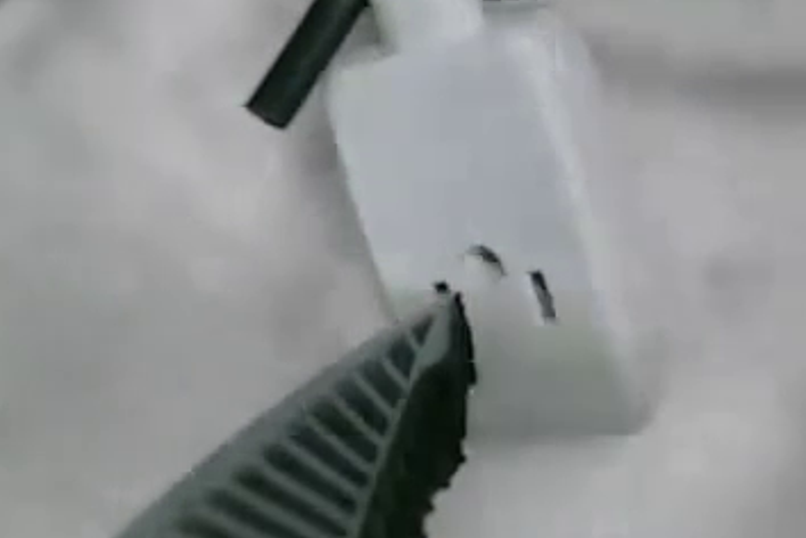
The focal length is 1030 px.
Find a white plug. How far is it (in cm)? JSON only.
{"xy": [470, 144], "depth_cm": 12.7}
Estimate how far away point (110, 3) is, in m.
0.131
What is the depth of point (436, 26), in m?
0.123
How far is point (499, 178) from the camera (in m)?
0.128
